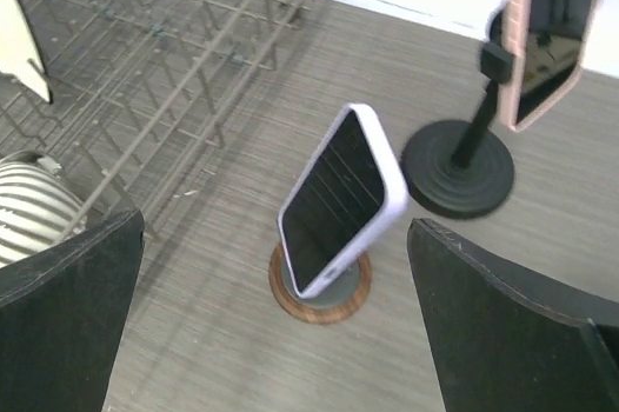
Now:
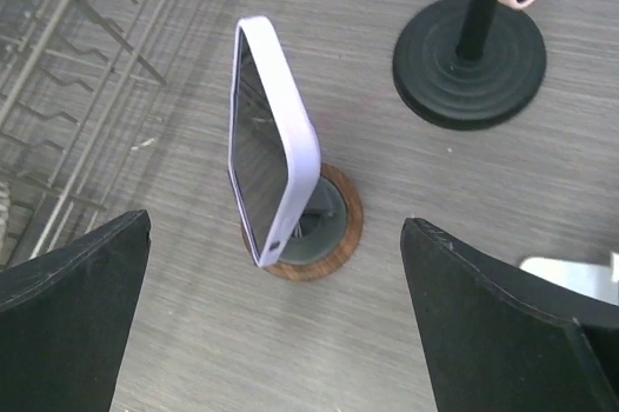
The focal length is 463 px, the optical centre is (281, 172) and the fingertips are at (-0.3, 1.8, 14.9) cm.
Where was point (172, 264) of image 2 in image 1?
[202, 298]
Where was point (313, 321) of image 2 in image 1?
[325, 360]
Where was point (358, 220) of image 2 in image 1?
[368, 278]
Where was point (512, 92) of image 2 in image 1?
[490, 195]
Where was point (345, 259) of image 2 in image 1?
[355, 309]
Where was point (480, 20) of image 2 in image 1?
[473, 138]
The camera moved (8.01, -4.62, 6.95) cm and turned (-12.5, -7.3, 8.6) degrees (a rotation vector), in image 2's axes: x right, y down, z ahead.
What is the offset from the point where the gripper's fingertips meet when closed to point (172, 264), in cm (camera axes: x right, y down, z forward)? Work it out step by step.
Match in image 1: (202, 298)
Lens distortion: small
Corrected for the turn = (202, 298) rotated by (12.5, 7.3, -8.6) degrees = (275, 199)
Disparity in x = 275 - 172 = 103 px
Pixels from centre = 275 - 281 = -6 px
Depth = (focal length * move right - pixels from centre * move ahead) / disparity = (463 * 8.01 - (-6) * 6.95) / 103 = (3708.63 - (-41.7)) / 103 = 3750.33 / 103 = 36.4 cm
Right of the camera = (x - centre x) * depth / focal length = (172 - 281) * 36.4 / 463 = -8.6 cm
Down from the camera = (y - centre y) * depth / focal length = (264 - 172) * 36.4 / 463 = 7.2 cm
From the fingertips = (right, down, depth) - fingertips = (-8.6, 7.2, 36.4) - (-0.3, 1.8, 14.9) = (-8.3, 5.4, 21.5) cm
Between the fingers? no
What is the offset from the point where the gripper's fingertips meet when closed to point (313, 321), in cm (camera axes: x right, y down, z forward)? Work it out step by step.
Match in image 1: (325, 360)
Lens distortion: small
Corrected for the turn = (325, 360) rotated by (12.5, 7.3, -8.6) degrees = (401, 241)
Disparity in x = 401 - 313 = 88 px
Pixels from centre = 401 - 281 = 120 px
Depth = (focal length * move right - pixels from centre * move ahead) / disparity = (463 * 8.01 - 120 * 6.95) / 88 = (3708.63 - 834) / 88 = 2874.63 / 88 = 32.7 cm
Right of the camera = (x - centre x) * depth / focal length = (313 - 281) * 32.7 / 463 = 2.3 cm
Down from the camera = (y - centre y) * depth / focal length = (321 - 172) * 32.7 / 463 = 10.5 cm
From the fingertips = (right, down, depth) - fingertips = (2.3, 10.5, 32.7) - (-0.3, 1.8, 14.9) = (2.6, 8.7, 17.8) cm
Between the fingers? no
